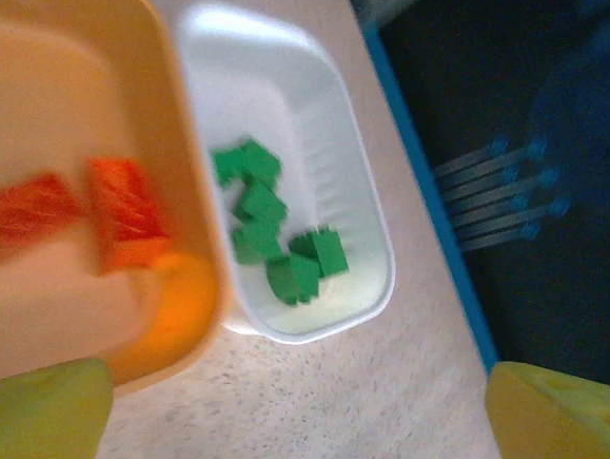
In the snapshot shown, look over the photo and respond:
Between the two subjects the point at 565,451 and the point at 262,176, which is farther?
the point at 262,176

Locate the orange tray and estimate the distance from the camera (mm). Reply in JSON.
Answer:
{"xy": [192, 201], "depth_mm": 246}

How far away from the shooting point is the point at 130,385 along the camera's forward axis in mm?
186

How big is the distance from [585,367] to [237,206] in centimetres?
47.2

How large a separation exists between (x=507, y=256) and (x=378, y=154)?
220 mm

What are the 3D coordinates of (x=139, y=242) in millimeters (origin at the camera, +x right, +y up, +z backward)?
(-96, -7, -233)

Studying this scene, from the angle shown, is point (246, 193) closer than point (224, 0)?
Yes

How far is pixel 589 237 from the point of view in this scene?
475 mm

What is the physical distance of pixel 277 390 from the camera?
31.5 centimetres

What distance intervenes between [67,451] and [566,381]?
0.097 metres

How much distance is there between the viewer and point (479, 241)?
0.562 metres

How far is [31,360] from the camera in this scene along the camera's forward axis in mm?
213

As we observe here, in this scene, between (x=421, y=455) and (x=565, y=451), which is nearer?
(x=565, y=451)

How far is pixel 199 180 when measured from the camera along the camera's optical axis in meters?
0.241

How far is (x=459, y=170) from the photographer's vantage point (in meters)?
0.562

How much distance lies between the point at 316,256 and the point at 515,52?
365 millimetres

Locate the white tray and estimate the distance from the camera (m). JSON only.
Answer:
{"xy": [313, 95], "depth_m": 0.385}

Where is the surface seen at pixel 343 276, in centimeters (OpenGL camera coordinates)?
(3.5, -4.2, -36.8)

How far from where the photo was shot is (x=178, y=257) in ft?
0.849
